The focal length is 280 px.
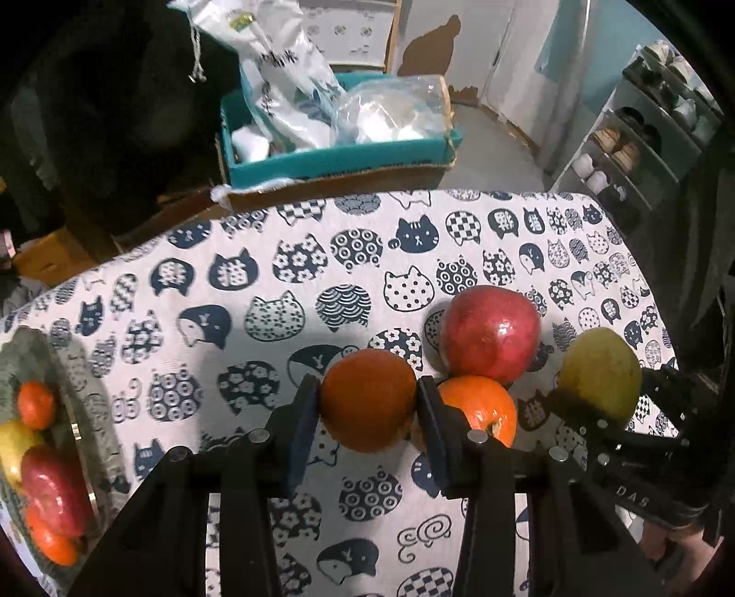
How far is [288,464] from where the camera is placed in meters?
0.07

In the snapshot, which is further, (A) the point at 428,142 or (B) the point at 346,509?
(A) the point at 428,142

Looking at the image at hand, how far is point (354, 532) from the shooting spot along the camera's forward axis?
0.14 meters

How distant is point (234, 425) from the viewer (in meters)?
0.15

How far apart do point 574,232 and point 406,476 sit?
0.35 m

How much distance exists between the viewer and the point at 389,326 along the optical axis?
20.6 centimetres

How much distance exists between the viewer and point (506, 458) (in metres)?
0.06

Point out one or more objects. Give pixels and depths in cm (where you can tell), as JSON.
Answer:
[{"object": "glass bowl", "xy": [83, 432]}, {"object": "shoe rack", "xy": [643, 138]}, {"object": "red apple", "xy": [492, 335], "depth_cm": 15.2}, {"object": "orange", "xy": [368, 404], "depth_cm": 10.0}]

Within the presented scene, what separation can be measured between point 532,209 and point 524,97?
1531 millimetres

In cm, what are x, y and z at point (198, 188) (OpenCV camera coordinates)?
(-39.5, -28.6, 53.5)

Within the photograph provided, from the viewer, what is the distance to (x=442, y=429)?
0.261ft

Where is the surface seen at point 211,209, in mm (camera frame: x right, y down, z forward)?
(-313, -205, 487)

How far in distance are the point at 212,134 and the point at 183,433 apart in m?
0.47

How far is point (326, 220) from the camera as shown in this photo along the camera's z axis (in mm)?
216

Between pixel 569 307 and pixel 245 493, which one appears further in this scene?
pixel 569 307

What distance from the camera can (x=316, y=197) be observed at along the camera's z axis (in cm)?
36.8

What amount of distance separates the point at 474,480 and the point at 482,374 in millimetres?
110

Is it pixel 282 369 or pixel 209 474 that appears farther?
pixel 282 369
